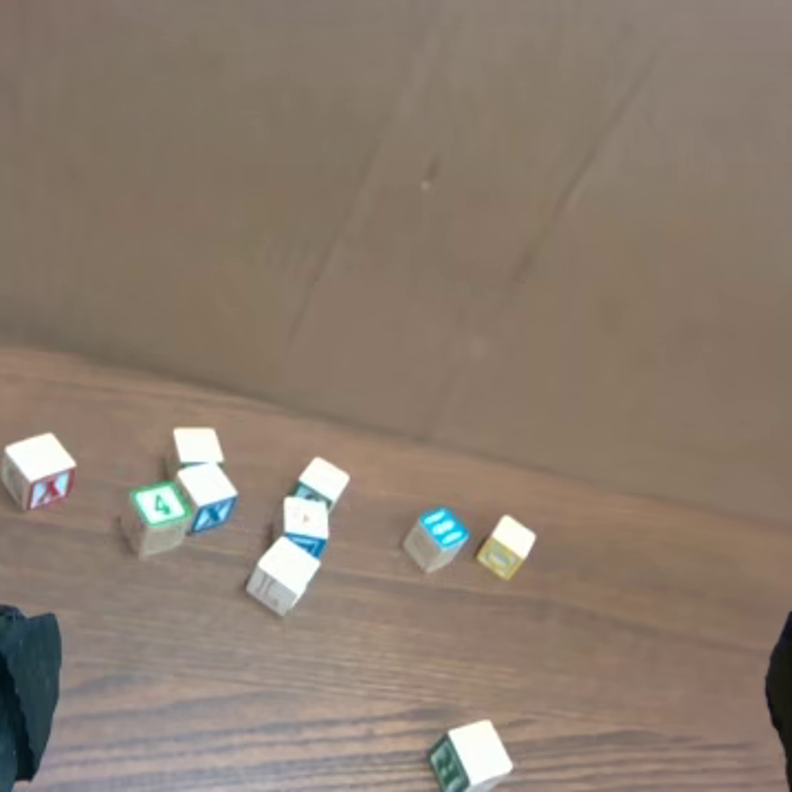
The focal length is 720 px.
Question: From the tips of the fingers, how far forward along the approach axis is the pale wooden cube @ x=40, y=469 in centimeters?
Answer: 29.0 cm forward.

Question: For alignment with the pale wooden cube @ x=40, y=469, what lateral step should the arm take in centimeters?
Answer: Something like 20.7 cm to the left.

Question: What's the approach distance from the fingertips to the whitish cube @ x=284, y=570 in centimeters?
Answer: The whitish cube @ x=284, y=570 is 27.9 cm ahead.

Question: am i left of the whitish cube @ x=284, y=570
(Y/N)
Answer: N

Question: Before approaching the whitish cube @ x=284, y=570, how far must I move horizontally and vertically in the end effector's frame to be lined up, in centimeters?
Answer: Move the gripper 6.4 cm to the left and 21.9 cm down.

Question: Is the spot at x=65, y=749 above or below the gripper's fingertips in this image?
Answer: In the image, the spot at x=65, y=749 is below the gripper's fingertips.

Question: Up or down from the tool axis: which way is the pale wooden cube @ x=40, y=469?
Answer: Go down.

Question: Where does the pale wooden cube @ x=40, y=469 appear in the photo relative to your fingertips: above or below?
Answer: The pale wooden cube @ x=40, y=469 appears above the fingertips in the photo.

